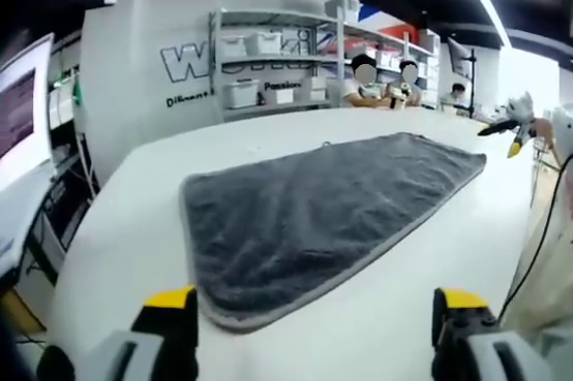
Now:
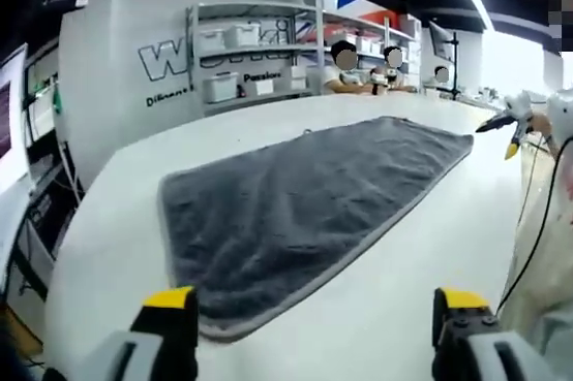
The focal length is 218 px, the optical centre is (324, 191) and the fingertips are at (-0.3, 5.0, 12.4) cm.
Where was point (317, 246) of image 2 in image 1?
[332, 251]
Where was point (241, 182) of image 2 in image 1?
[262, 188]
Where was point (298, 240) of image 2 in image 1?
[314, 244]
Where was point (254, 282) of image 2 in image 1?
[271, 280]
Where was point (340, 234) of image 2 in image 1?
[354, 242]
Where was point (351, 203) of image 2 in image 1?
[365, 214]
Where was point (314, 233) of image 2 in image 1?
[330, 240]
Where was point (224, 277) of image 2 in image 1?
[243, 274]
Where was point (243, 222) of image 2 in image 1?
[263, 225]
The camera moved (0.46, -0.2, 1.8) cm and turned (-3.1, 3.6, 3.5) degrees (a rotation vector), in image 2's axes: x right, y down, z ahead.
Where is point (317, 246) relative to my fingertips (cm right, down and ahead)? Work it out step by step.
Same point in image 1: (332, 251)
Lens distortion: small
Corrected for the turn = (332, 251) rotated by (3.1, -3.6, -3.5) degrees = (322, 238)
Disparity in y = 238 - 246 = -8 px, too small to triangulate
Depth by eye ≈ 20.1 cm
Right of the camera = (x - centre x) * depth / focal length = (317 - 324) * 20.1 / 218 = -0.6 cm
Down from the camera = (y - centre y) * depth / focal length = (246 - 191) * 20.1 / 218 = 5.1 cm
Offset = (right, down, depth) - fingertips = (-0.6, 5.1, 20.1) - (-0.3, 5.0, 12.4) = (-0.3, 0.1, 7.7) cm
Between the fingers? no
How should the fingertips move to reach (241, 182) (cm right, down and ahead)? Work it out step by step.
Same point in image 1: (262, 188)
Lens distortion: small
Corrected for the turn = (262, 188) rotated by (3.1, -3.6, -3.5) degrees = (246, 180)
Disparity in x = 246 - 241 = 5 px, too small to triangulate
Depth by eye ≈ 30.6 cm
Right of the camera ≈ -12.2 cm
Down from the camera ≈ -1.4 cm
Offset = (right, down, depth) - fingertips = (-12.2, -1.4, 30.6) - (-0.3, 5.0, 12.4) = (-11.9, -6.4, 18.2) cm
Between the fingers? no
